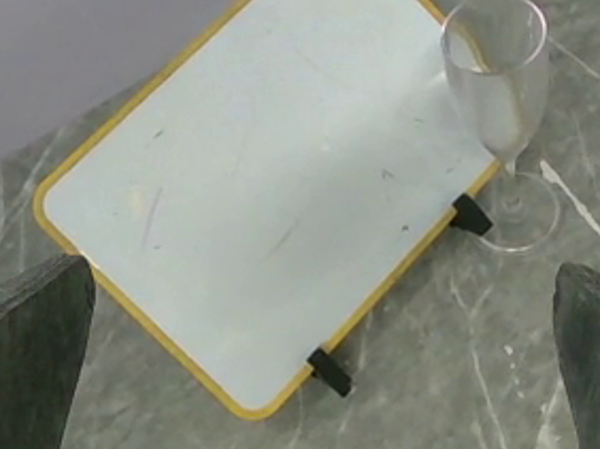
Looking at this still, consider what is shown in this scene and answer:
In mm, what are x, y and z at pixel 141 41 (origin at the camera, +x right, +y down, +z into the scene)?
(-137, -160, 722)

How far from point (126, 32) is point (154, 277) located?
26.0 cm

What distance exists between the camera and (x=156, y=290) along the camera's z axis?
548 millimetres

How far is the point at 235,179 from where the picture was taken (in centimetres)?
55.9

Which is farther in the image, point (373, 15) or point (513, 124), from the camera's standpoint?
point (373, 15)

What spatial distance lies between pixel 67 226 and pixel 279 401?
179 mm

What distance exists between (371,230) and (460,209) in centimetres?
6.4

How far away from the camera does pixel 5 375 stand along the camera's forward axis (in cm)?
11.4

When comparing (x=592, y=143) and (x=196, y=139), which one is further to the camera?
(x=592, y=143)

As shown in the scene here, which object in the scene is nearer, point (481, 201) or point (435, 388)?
point (435, 388)

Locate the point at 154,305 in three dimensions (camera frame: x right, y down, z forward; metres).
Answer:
(-0.094, 0.052, 0.547)

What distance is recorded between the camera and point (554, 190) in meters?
0.60

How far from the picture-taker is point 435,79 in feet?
1.93

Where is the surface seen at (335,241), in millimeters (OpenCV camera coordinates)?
(24, 11, 569)

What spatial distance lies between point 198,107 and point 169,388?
206mm

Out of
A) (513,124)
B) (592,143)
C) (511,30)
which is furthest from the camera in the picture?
(592,143)

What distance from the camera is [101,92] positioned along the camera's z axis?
2.455ft

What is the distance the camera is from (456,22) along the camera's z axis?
0.43 meters

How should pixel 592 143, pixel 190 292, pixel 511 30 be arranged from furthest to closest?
pixel 592 143, pixel 190 292, pixel 511 30

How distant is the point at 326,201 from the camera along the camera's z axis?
0.57 metres

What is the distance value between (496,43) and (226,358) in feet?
0.87

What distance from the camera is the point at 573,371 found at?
13.9cm

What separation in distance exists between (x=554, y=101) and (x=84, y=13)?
15.01 inches
